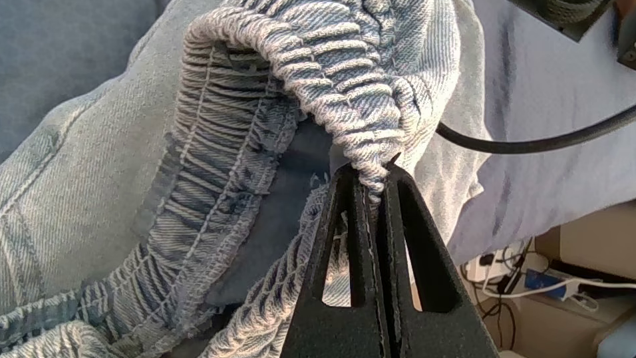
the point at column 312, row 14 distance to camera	13.9 centimetres.
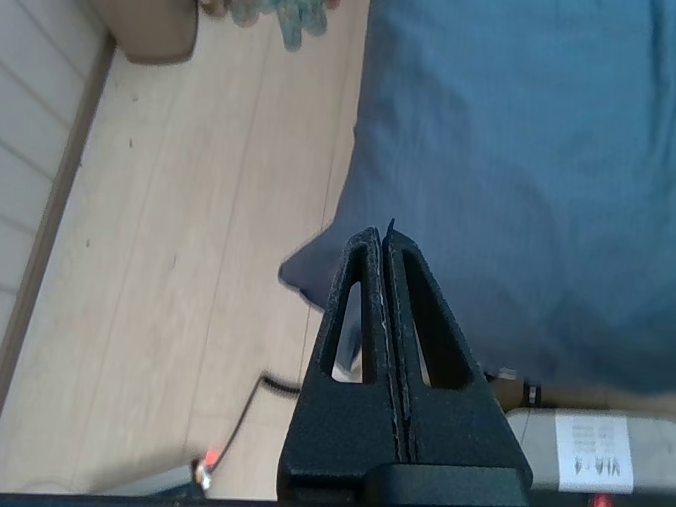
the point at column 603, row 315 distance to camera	40.0 centimetres.
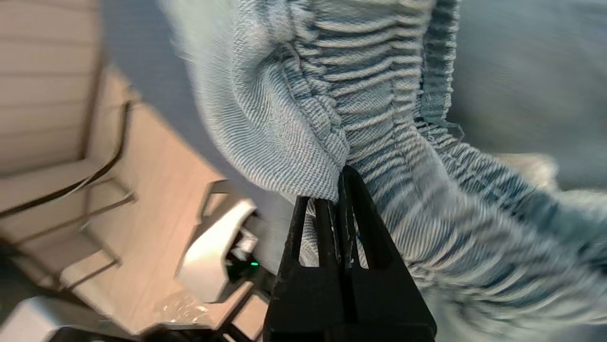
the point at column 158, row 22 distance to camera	28.7 centimetres.
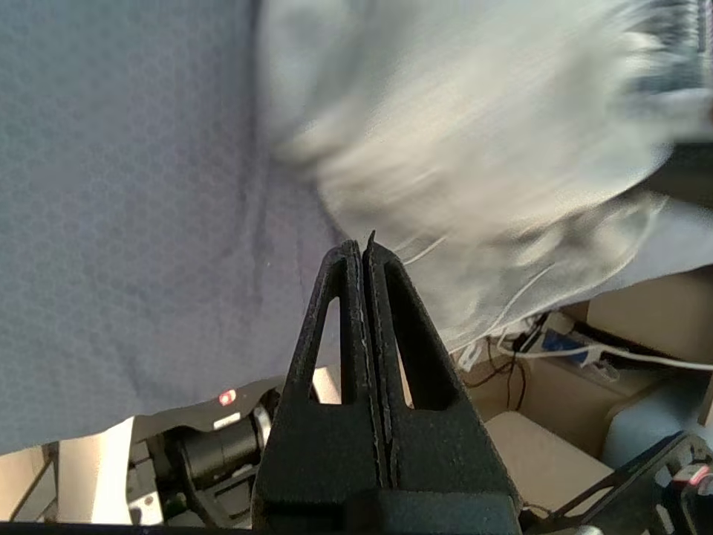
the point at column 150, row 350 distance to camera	26.2 centimetres.
